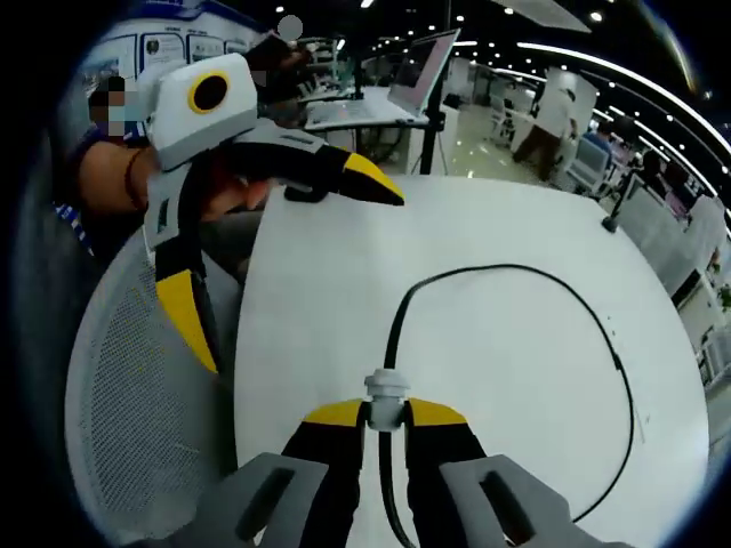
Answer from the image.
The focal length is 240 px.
| sensor-to-point at 557,289 distance | 347 mm |
| closest between the point at 549,130 and the point at 462,363 | the point at 462,363 |
| distance between the point at 509,164 and the point at 557,289 | 3721 mm |
| real distance the point at 508,148 to the point at 320,217 | 4696 mm |
